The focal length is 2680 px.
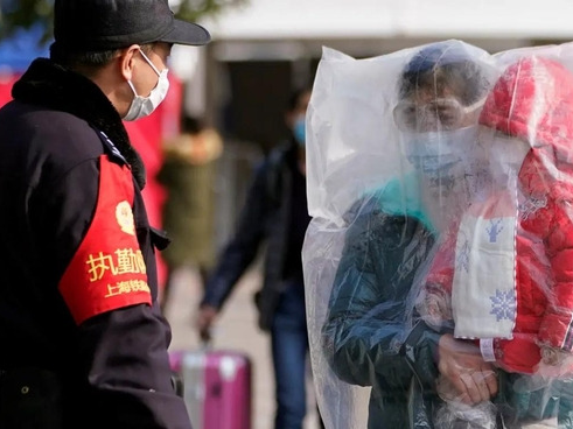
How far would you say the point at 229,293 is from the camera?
38.2ft

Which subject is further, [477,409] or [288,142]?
[288,142]

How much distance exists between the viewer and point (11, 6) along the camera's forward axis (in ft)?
50.0

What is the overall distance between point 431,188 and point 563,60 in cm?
41

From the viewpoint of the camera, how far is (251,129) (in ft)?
111

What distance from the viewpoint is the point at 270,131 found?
33844 millimetres

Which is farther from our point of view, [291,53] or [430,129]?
[291,53]

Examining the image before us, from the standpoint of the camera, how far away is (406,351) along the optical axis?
19.5 ft

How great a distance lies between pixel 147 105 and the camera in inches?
231

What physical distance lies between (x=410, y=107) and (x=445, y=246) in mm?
410

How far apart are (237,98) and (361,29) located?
810 cm

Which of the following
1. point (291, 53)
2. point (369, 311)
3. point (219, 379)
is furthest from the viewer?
point (291, 53)

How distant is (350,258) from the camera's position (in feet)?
20.5

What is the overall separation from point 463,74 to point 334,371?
80 cm

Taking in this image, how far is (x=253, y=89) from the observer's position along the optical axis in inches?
1323

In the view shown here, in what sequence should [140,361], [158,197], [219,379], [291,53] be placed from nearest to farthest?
[140,361] < [219,379] < [158,197] < [291,53]

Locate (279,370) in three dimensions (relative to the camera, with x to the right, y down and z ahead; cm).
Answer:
(-3, 65, 1116)

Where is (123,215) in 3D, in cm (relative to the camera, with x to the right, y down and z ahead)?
(-32, 0, 519)

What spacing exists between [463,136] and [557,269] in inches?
20.1

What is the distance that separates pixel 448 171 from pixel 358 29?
20.0 m

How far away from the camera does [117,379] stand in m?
5.09

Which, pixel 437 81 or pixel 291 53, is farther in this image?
pixel 291 53

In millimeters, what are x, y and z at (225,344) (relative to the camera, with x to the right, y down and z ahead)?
(-459, 984, 20267)
